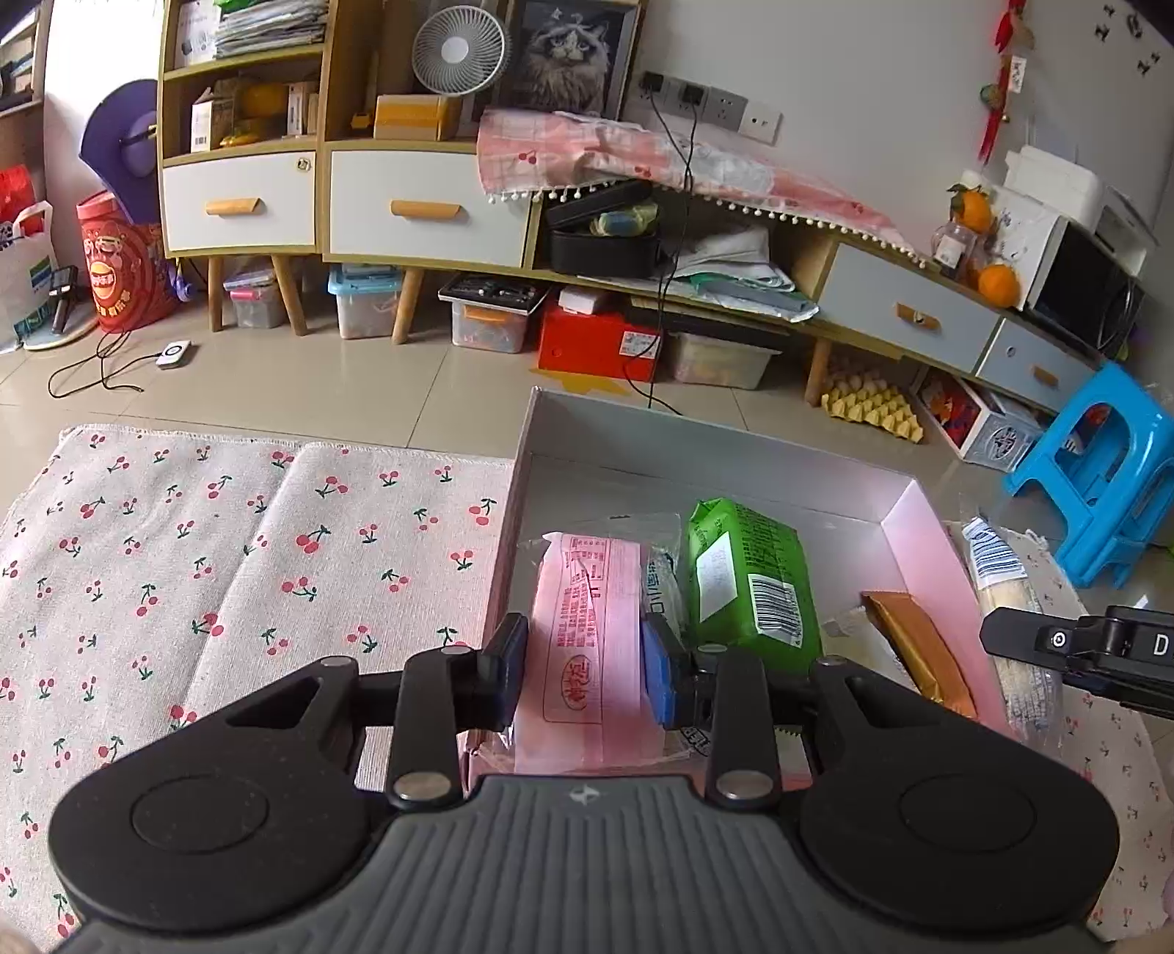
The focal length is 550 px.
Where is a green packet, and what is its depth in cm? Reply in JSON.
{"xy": [748, 568], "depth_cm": 21.0}
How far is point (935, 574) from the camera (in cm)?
26.9
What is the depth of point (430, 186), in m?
0.768
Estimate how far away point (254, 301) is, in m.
0.924
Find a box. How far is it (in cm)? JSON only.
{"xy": [605, 346], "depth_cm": 97.8}
